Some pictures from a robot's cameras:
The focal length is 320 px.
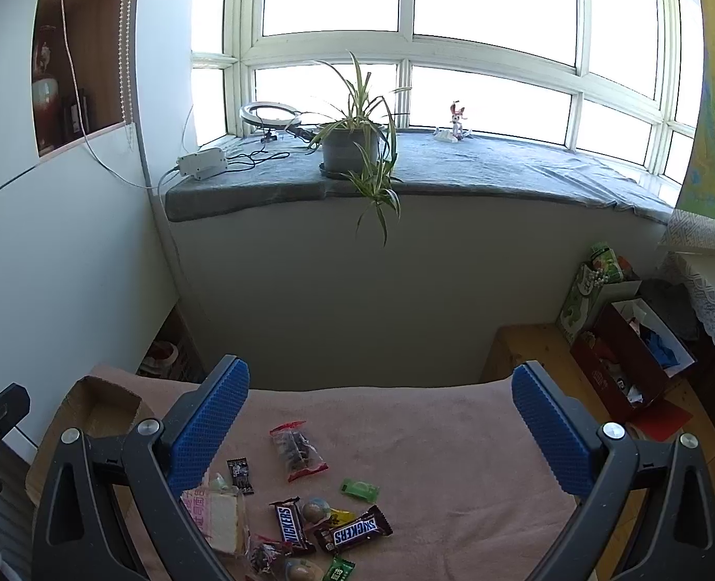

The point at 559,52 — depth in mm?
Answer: 1193
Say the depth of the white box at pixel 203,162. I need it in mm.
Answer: 698
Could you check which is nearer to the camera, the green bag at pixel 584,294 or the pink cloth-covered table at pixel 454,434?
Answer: pink cloth-covered table
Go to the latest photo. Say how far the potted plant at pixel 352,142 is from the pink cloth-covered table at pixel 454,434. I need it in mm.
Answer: 594
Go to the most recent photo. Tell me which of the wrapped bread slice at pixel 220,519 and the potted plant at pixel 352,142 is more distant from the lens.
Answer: potted plant
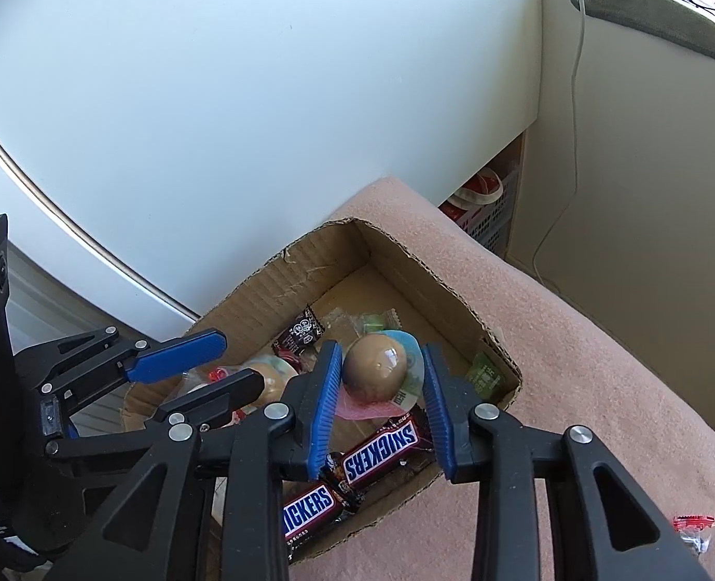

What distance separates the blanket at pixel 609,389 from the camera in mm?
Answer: 164
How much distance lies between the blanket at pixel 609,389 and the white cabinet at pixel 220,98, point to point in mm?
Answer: 339
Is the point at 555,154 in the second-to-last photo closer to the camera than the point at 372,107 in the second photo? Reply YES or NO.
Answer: NO
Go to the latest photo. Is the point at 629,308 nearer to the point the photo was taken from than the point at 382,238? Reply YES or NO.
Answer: NO
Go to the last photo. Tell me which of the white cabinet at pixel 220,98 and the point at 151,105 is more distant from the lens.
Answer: white cabinet at pixel 220,98
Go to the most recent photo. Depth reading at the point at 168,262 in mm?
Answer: 231
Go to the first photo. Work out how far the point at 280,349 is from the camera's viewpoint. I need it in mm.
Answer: 913
